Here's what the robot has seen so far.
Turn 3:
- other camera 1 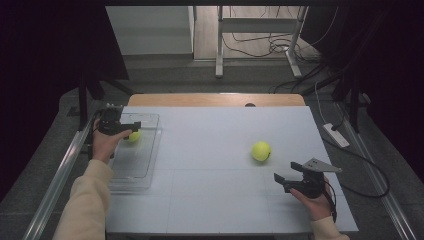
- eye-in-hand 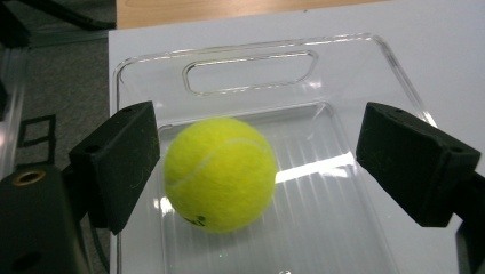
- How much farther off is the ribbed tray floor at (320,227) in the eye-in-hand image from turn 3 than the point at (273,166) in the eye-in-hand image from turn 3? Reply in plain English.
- The distance from the camera to the ribbed tray floor at (320,227) in the eye-in-hand image from turn 3 minus the distance to the point at (273,166) in the eye-in-hand image from turn 3 comes out to 2.7 centimetres.
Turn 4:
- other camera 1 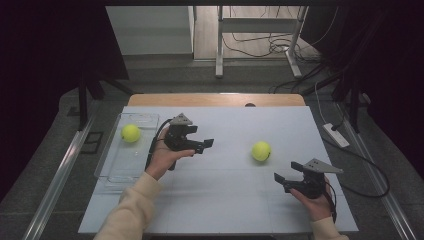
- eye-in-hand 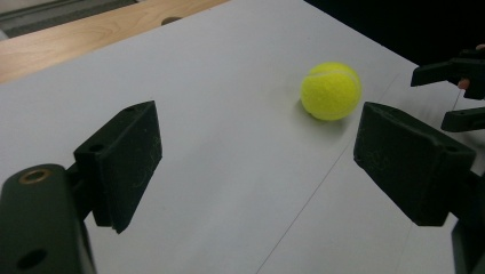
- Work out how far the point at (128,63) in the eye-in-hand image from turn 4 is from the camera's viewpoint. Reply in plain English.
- Looking through the camera, the point at (128,63) in the eye-in-hand image from turn 4 is about 29.8 centimetres away.
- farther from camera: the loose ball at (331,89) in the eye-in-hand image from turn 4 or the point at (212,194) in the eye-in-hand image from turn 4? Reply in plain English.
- Of the loose ball at (331,89) in the eye-in-hand image from turn 4 and the point at (212,194) in the eye-in-hand image from turn 4, the one farther from the camera is the loose ball at (331,89) in the eye-in-hand image from turn 4.
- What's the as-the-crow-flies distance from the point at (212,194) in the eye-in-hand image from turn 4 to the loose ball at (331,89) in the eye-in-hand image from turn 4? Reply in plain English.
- Taking depth into account, the point at (212,194) in the eye-in-hand image from turn 4 and the loose ball at (331,89) in the eye-in-hand image from turn 4 are 16.2 centimetres apart.
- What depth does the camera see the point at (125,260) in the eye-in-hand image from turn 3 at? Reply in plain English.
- From the lens, the point at (125,260) in the eye-in-hand image from turn 3 is about 15.2 centimetres away.
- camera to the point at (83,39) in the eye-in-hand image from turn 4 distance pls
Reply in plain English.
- The depth of the point at (83,39) in the eye-in-hand image from turn 4 is 34.2 centimetres.
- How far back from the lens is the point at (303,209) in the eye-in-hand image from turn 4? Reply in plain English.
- In camera coordinates, the point at (303,209) in the eye-in-hand image from turn 4 has a depth of 23.1 centimetres.
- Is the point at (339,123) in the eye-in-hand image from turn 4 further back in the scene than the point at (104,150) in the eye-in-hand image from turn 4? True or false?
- true
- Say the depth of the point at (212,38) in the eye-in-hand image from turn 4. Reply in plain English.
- The range from the camera to the point at (212,38) in the eye-in-hand image from turn 4 is 36.3 centimetres.
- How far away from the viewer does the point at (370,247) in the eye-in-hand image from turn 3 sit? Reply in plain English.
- The camera sees the point at (370,247) in the eye-in-hand image from turn 3 at a depth of 16.8 centimetres.
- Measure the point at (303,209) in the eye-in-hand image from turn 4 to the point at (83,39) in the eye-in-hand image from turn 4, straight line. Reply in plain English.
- The point at (303,209) in the eye-in-hand image from turn 4 and the point at (83,39) in the eye-in-hand image from turn 4 sit about 36.3 centimetres from each other.
